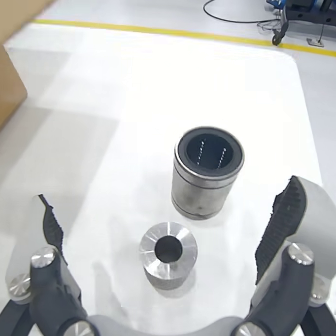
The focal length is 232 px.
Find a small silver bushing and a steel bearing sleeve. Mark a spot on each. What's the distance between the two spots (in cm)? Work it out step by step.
Small silver bushing: at (169, 249), depth: about 15.5 cm
Steel bearing sleeve: at (208, 173), depth: about 15.7 cm
Gap in the image plane: about 5.7 cm
Depth gap = 15.7 - 15.5 = 0.2 cm
Distance = sqrt(gap in the image plane^2 + depth gap^2) = sqrt(5.7^2 + 0.2^2) = 5.7 cm
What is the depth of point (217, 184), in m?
0.16
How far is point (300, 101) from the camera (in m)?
0.31
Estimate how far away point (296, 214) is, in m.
0.09
